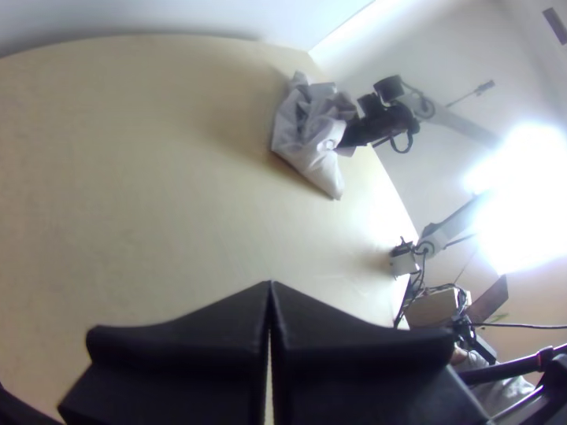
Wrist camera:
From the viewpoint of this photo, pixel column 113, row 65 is 29.4 centimeters away.
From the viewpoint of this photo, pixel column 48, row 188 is 19.8 centimeters away.
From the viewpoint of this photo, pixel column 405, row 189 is 153.7 centimeters away.
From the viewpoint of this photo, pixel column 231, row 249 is 33.6 centimeters away.
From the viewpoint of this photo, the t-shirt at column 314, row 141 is 48.0 centimeters away.
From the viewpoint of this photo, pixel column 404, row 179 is 151.5 centimeters away.
